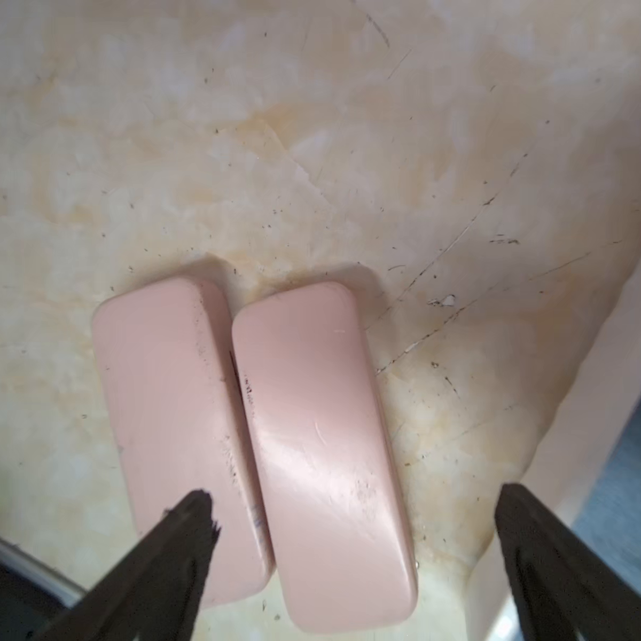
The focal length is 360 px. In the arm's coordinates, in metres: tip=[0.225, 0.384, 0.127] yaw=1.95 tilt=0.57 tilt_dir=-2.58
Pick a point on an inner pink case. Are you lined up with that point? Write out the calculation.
Inner pink case: pixel (324, 454)
Where the gripper would land: (371, 441)
Offset right in the image ≈ -0.024 m
Offset up in the image ≈ -0.007 m
Image right, in the arm's axes = (cos(yaw), sin(yaw)) = (cos(1.95), sin(1.95)) = (-0.370, 0.929)
Image up, in the arm's axes = (-sin(yaw), cos(yaw)) = (-0.929, -0.370)
Move = offset right × image right + offset up × image up = -0.024 × (-0.370, 0.929) + (-0.007) × (-0.929, -0.370) = (0.015, -0.020) m
Goal = tip + move = (0.225, 0.384) + (0.015, -0.020) = (0.240, 0.364) m
Distance to move = √(0.015² + (-0.020)²) = 0.025 m
Lined up (within 0.02 m)? 0.025 ≥ 0.02, so no
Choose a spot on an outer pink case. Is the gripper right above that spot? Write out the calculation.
Outer pink case: pixel (169, 421)
Where the gripper would land: (371, 441)
Offset right in the image ≈ -0.108 m
Offset up in the image ≈ 0.007 m
Image right, in the arm's axes = (cos(yaw), sin(yaw)) = (cos(1.95), sin(1.95)) = (-0.370, 0.929)
Image up, in the arm's axes = (-sin(yaw), cos(yaw)) = (-0.929, -0.370)
Move = offset right × image right + offset up × image up = -0.108 × (-0.370, 0.929) + 0.007 × (-0.929, -0.370) = (0.033, -0.103) m
Goal = tip + move = (0.225, 0.384) + (0.033, -0.103) = (0.258, 0.281) m
Distance to move = √(0.033² + (-0.103)²) = 0.108 m
Lined up (within 0.02 m)? 0.108 ≥ 0.02, so no
